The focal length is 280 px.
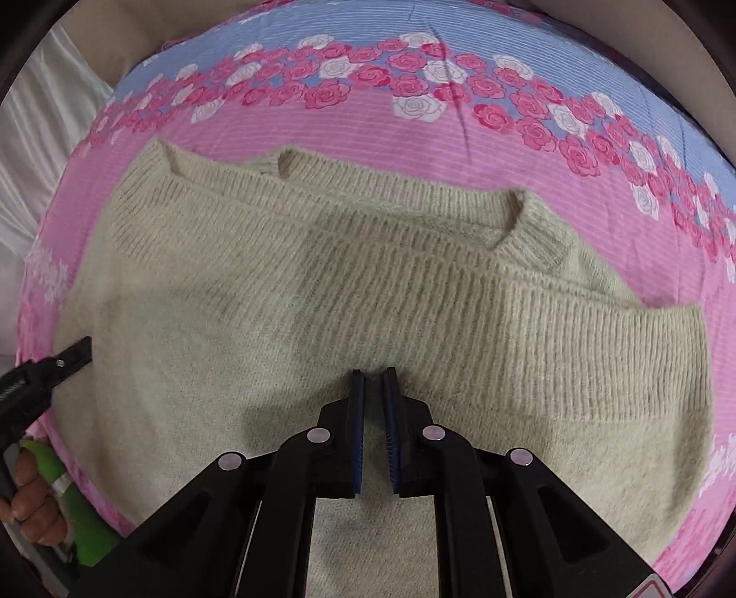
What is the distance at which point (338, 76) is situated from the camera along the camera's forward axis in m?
0.180

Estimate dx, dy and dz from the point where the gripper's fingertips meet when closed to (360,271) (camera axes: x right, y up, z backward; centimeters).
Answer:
(-0.4, 5.3, -0.2)

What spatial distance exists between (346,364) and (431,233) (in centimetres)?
7.4

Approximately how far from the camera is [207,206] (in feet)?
0.485

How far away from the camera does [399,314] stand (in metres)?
0.125

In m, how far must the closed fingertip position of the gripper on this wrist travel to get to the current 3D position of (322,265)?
0.060

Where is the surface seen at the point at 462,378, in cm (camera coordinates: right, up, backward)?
(4.2, -3.2, -11.7)

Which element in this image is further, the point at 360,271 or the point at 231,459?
the point at 360,271

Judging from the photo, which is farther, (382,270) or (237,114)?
(237,114)

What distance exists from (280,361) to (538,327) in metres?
0.122

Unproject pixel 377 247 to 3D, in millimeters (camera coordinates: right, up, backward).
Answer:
(5, 28, -133)

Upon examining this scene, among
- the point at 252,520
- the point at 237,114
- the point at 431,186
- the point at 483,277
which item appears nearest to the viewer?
the point at 252,520

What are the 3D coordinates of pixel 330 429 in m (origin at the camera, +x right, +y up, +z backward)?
(-0.011, -0.039, -0.082)

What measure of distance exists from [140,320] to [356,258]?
137 millimetres

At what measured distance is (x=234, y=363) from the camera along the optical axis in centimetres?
12.6

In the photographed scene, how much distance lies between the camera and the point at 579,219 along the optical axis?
0.456ft

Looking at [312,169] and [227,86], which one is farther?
[227,86]

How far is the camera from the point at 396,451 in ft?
0.240

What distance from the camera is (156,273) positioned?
0.141m

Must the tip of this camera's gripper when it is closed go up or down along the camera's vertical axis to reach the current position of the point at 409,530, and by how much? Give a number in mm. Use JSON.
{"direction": "down", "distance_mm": 64}

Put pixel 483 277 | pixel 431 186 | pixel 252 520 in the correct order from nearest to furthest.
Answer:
pixel 252 520
pixel 483 277
pixel 431 186

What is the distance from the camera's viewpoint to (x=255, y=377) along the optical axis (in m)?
0.124

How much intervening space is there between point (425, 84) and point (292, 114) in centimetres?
10.7

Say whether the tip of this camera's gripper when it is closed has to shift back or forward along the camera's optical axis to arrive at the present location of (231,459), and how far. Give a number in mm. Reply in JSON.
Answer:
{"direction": "back", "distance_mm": 64}

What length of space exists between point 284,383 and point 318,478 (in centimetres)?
6.4

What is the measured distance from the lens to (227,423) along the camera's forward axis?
119 millimetres

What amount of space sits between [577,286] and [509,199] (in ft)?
0.196
